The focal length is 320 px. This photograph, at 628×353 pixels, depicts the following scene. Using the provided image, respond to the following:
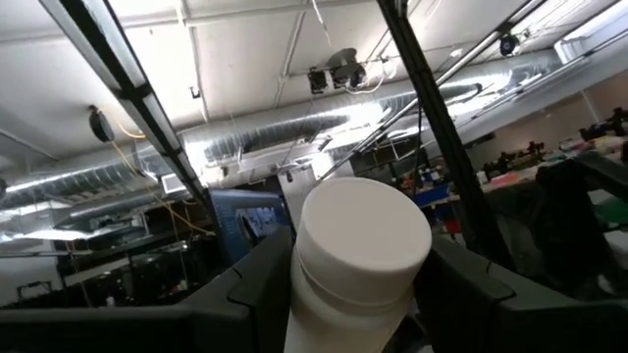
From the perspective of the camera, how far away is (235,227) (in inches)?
43.79

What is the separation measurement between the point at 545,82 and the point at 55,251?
28.569 ft

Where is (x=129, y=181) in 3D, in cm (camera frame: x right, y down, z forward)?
(-264.9, 3.1, 445.0)

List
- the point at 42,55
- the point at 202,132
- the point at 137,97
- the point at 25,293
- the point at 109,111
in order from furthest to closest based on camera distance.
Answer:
1. the point at 25,293
2. the point at 202,132
3. the point at 109,111
4. the point at 42,55
5. the point at 137,97

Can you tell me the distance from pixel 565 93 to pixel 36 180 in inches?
301.24

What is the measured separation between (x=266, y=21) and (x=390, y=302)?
128.62 inches

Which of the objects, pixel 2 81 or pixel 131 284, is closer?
pixel 2 81

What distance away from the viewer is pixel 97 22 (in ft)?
4.221

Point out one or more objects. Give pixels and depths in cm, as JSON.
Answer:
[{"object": "white cap", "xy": [365, 233], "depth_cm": 8.5}]

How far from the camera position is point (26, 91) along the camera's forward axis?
274.1 cm

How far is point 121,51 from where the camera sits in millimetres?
1500

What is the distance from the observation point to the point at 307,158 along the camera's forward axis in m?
5.921

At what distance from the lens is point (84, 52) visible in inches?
55.65

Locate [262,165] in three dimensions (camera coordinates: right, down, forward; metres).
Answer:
(-0.935, -0.250, 5.497)

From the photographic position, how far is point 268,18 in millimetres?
2923

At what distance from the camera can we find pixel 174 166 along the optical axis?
3278 mm

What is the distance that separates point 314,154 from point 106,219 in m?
3.674

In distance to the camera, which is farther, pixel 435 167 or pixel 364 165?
pixel 364 165
